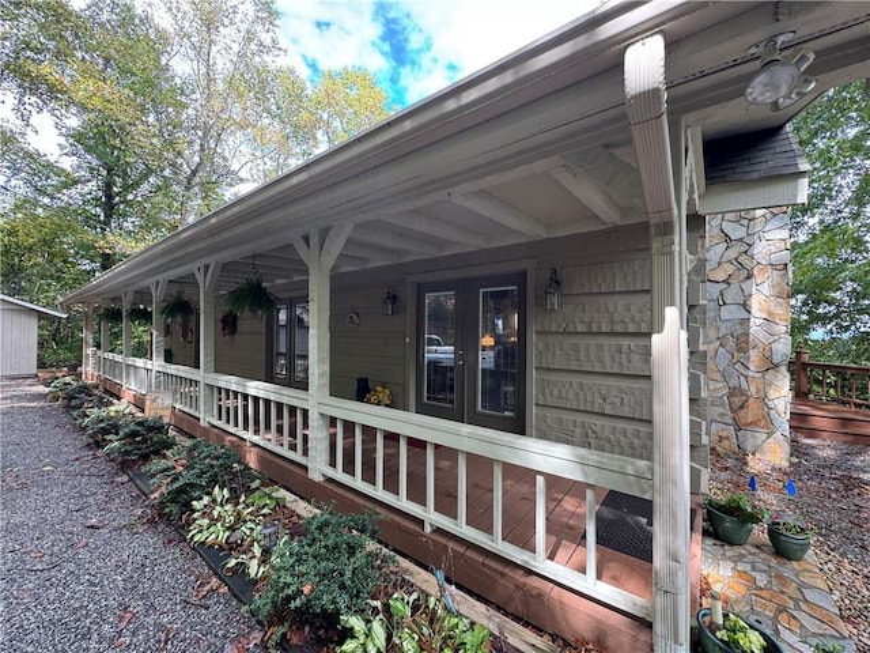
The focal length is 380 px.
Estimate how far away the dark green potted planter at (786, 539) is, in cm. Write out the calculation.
Opposite edges: (769, 540), (811, 540)
True size: about 27.4 cm
Size in pixels = 811 - 769 = 42 px
Distance = focal length * true size / size in pixels = 380 * 27.4 / 42 = 247.9 cm
